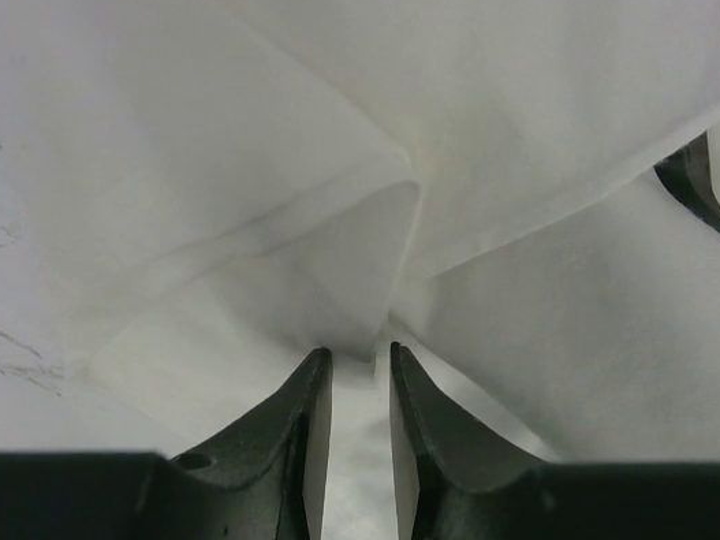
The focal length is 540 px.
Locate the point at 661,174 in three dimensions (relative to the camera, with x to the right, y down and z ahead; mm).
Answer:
(64, -20, 114)

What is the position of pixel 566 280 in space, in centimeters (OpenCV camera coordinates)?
(4.9, 0.3, 12.8)

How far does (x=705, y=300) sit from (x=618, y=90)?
5.6cm

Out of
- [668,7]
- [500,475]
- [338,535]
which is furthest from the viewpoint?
[338,535]

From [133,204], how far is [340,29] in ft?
0.242

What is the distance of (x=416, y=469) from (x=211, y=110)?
0.092 meters

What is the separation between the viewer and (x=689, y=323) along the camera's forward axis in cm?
12.6

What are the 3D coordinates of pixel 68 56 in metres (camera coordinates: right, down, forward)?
(-0.067, -0.049, 0.125)

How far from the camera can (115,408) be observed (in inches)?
7.79

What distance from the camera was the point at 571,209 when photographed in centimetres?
11.7

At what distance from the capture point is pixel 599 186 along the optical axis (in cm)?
11.3

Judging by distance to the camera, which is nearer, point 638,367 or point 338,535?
point 638,367

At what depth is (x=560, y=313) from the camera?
0.132m

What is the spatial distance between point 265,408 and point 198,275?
0.223ft

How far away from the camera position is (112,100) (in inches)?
5.07

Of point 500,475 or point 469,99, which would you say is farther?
point 469,99

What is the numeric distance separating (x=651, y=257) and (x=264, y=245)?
0.094 m

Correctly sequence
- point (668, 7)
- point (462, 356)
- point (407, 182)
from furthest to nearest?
point (462, 356), point (407, 182), point (668, 7)

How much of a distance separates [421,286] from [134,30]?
8.8 centimetres

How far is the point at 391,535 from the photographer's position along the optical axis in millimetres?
215

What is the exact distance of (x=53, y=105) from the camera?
13.2cm

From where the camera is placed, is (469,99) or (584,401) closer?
(469,99)

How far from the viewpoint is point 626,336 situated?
0.131 m
